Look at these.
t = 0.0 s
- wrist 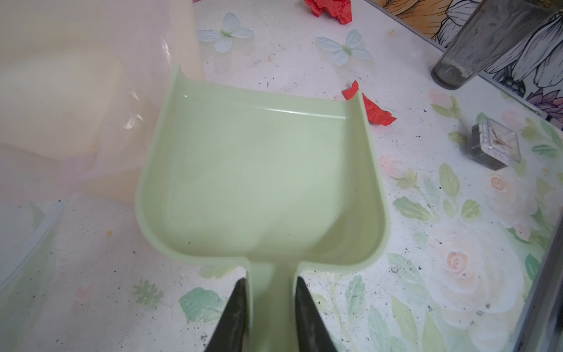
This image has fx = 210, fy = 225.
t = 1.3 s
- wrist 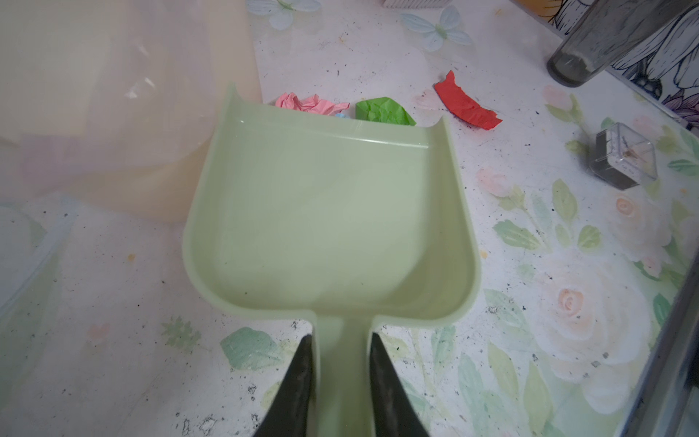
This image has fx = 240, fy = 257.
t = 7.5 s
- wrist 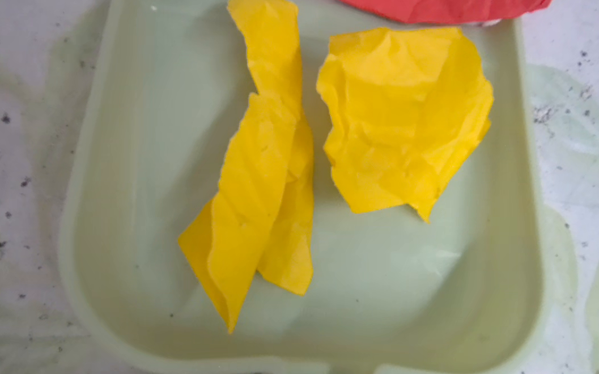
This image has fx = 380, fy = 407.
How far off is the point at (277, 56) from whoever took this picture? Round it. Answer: approx. 11 centimeters
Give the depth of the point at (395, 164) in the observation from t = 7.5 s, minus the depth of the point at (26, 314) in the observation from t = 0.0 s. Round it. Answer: -10 centimeters
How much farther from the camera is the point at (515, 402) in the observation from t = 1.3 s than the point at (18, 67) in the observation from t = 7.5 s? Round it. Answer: 9 centimeters
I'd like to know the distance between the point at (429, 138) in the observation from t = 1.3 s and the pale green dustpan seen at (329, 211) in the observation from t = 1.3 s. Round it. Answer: approx. 7 centimeters
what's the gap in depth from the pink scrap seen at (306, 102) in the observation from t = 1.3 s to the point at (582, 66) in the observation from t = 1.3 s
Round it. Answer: approx. 5 centimeters
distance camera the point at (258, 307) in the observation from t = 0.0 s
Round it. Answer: approx. 8 centimeters
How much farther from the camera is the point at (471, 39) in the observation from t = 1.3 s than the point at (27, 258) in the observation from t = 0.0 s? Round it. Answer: 16 centimeters
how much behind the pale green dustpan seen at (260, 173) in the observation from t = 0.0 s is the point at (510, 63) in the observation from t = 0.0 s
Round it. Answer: approx. 34 centimeters
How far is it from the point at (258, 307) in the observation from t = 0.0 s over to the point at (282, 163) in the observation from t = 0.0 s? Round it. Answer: approx. 8 centimeters
